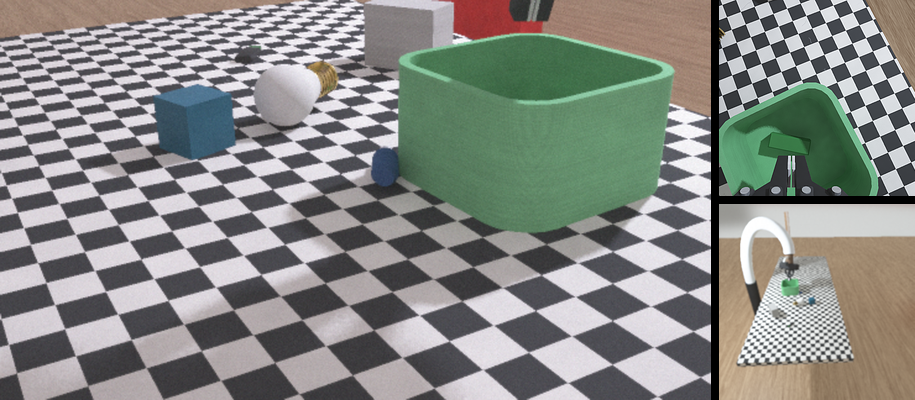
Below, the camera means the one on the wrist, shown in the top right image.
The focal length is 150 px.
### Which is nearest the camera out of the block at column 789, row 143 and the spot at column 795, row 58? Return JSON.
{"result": "block at column 789, row 143"}

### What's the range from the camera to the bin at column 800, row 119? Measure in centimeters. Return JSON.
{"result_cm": 21.1}

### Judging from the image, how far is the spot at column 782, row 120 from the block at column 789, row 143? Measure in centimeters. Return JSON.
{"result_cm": 3.7}

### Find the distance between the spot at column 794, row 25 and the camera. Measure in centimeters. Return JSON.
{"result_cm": 23.3}

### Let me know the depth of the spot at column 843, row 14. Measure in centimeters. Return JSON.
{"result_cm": 24.5}

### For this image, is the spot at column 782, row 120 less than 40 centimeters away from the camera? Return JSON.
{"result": true}

